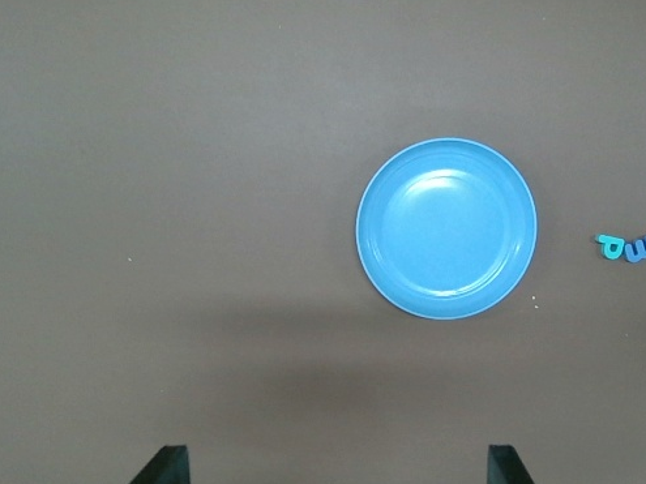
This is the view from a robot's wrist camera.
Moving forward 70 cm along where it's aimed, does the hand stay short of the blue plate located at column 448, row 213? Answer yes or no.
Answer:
no
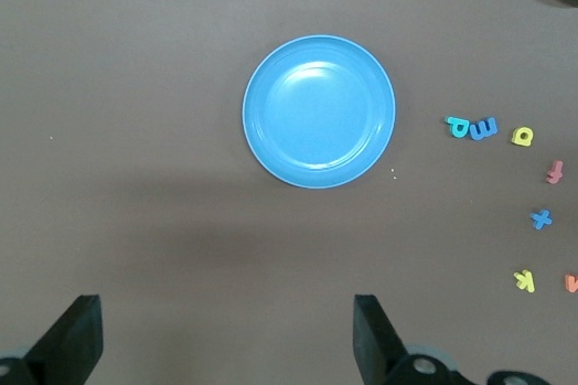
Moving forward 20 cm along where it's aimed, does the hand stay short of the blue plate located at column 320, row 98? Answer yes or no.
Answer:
yes
